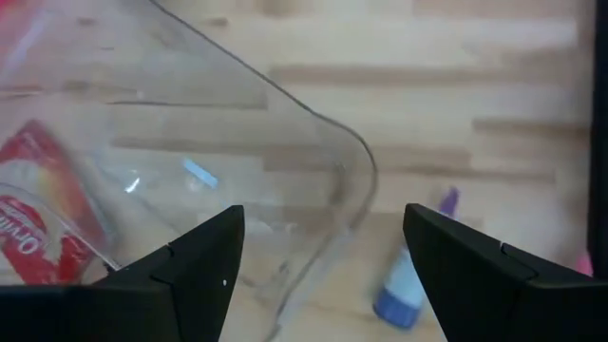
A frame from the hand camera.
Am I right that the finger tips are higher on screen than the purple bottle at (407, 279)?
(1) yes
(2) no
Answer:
1
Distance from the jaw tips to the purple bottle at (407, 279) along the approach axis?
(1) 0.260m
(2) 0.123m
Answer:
2
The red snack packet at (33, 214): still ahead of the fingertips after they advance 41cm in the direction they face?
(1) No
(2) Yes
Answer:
1
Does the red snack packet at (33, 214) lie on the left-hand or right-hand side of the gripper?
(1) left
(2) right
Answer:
1
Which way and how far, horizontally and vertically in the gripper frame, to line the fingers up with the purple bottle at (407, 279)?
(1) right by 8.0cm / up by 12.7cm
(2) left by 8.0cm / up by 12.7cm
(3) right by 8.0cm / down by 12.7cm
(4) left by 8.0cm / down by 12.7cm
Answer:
3
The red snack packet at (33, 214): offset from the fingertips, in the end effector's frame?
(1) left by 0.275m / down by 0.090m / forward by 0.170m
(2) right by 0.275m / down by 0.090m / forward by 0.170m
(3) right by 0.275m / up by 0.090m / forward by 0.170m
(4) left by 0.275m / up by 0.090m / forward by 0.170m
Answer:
1
